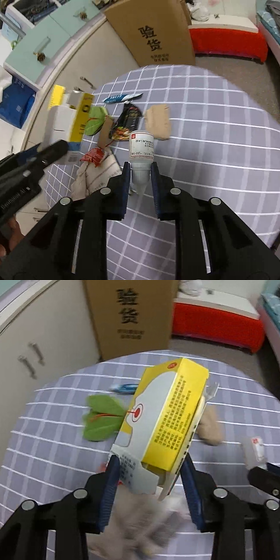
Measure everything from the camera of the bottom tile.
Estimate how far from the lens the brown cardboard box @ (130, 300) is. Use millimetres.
Estimated at 760 millimetres.
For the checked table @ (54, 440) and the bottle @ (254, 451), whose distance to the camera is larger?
The checked table.
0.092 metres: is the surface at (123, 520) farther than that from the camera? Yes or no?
yes
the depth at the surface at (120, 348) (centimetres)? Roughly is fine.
It's roughly 108 centimetres from the lens.
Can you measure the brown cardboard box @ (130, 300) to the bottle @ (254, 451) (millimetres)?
Just about 896 millimetres.
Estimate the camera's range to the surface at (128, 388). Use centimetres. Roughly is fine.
It's 29 centimetres away.
